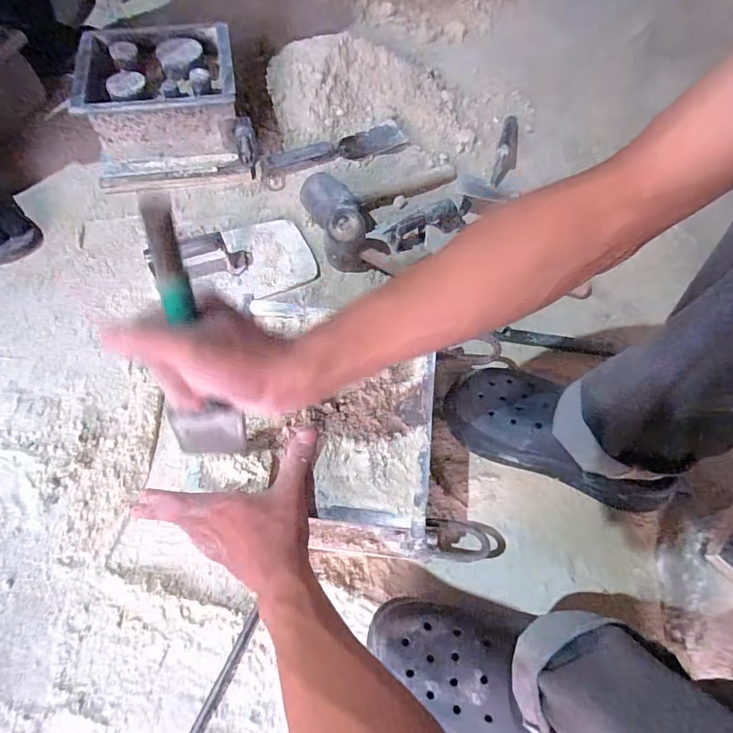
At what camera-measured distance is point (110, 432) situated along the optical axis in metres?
0.576

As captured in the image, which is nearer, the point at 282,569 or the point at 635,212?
the point at 635,212

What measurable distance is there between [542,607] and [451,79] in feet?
3.253

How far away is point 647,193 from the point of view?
27.3 centimetres

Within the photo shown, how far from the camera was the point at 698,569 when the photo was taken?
463mm

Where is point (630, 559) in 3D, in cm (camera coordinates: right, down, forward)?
(30.1, 22.0, 51.4)

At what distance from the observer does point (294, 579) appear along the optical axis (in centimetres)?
32.1

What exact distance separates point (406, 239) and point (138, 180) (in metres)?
0.456

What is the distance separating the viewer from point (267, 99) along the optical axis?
33.60 inches

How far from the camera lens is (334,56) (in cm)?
86.5

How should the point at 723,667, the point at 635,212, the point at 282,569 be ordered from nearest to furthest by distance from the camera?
the point at 635,212
the point at 282,569
the point at 723,667

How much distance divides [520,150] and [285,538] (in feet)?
2.823

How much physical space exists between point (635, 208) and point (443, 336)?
5.60 inches

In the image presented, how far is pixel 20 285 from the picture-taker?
67.4cm

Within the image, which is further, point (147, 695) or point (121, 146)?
point (121, 146)

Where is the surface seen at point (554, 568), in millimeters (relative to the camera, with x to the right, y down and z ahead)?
(213, 230, 512)

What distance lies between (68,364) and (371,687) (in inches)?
23.22

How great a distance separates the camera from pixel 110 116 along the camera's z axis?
68.0cm

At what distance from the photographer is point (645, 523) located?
53.1cm

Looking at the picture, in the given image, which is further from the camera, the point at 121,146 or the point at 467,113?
the point at 467,113

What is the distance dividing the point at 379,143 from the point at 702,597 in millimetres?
814

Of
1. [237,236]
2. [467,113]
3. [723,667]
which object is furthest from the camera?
[467,113]

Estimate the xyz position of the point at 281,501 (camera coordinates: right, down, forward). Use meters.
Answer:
(-0.075, 0.118, 0.395)
